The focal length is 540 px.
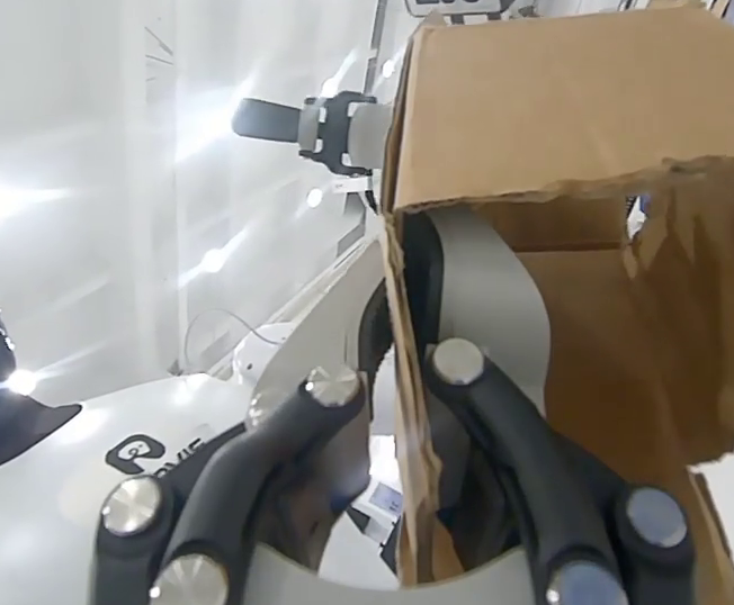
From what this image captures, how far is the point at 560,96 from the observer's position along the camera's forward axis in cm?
9.9

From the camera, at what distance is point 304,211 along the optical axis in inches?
236.10

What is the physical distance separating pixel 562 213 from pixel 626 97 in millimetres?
89

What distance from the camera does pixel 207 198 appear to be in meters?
4.902

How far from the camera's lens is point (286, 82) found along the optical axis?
17.066 feet

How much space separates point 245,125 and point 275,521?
274 millimetres

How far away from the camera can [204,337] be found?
551.4 centimetres

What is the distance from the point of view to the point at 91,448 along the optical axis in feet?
1.218

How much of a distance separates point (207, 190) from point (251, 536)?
511.2cm

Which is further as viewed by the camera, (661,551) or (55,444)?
(55,444)

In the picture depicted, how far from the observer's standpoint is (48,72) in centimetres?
345.0

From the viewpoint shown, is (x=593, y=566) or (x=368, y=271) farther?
(x=368, y=271)

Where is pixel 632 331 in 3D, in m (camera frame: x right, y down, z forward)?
(0.085, 0.009, 0.171)

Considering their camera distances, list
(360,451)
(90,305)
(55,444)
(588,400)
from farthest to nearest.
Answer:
(90,305), (55,444), (588,400), (360,451)

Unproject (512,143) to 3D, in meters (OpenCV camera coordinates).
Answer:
(0.026, -0.028, 0.091)

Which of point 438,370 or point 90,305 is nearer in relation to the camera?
point 438,370

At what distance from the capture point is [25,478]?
1.173ft

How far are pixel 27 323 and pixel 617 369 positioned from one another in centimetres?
454.3

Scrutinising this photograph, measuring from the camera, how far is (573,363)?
0.172m

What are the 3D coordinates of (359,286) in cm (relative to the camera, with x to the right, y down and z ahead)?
(0.0, -0.4, 10.6)

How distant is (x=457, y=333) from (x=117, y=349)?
5.033m

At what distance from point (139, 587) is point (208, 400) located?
0.377 metres

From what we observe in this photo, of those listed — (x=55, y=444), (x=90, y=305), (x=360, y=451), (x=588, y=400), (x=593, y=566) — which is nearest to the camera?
(x=593, y=566)
